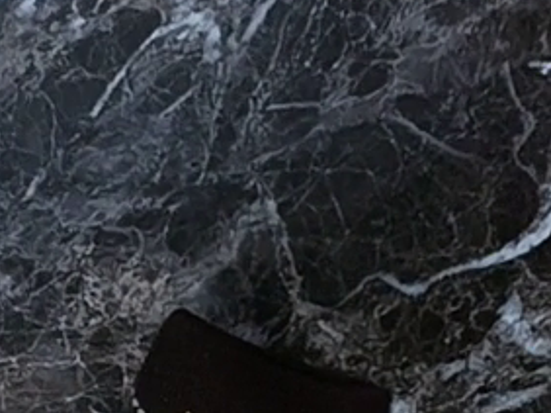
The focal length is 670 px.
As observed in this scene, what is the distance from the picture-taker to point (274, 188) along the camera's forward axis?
8.40 inches

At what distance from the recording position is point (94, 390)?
0.21 meters

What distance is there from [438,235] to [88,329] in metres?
0.12

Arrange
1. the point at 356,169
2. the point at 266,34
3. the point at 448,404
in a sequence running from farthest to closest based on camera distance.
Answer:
the point at 266,34 > the point at 356,169 > the point at 448,404

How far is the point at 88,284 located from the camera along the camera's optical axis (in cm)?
22.1

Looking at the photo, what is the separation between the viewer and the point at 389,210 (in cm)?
20.1

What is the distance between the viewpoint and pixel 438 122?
0.674 feet

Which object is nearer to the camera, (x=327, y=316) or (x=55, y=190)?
(x=327, y=316)

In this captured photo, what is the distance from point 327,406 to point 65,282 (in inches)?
4.02

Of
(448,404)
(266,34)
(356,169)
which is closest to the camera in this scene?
(448,404)

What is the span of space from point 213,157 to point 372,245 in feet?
0.20

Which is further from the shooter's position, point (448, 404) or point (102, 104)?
point (102, 104)

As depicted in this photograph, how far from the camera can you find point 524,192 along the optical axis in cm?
19.1

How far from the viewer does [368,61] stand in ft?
0.72

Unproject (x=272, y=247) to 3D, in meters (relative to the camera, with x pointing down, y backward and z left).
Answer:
(0.013, -0.208, 0.001)

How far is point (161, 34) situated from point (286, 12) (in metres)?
0.05

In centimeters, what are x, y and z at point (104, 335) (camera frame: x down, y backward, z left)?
(4.2, -21.4, 5.7)

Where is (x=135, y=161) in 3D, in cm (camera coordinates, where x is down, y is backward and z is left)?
(-1.6, -23.1, 4.9)

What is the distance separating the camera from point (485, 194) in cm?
19.5

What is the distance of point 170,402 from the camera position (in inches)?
7.55

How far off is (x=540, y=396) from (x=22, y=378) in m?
0.17

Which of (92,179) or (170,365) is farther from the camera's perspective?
(92,179)

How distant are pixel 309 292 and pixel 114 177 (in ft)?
0.27
